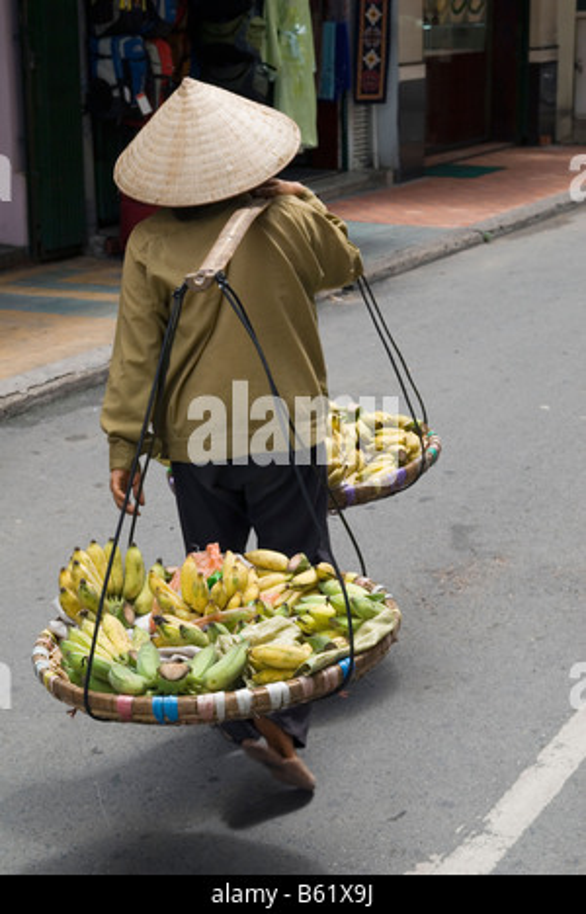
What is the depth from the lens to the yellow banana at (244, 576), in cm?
412.5
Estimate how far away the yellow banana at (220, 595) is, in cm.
411.7
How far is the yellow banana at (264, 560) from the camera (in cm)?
430.5
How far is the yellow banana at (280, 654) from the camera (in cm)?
380.5
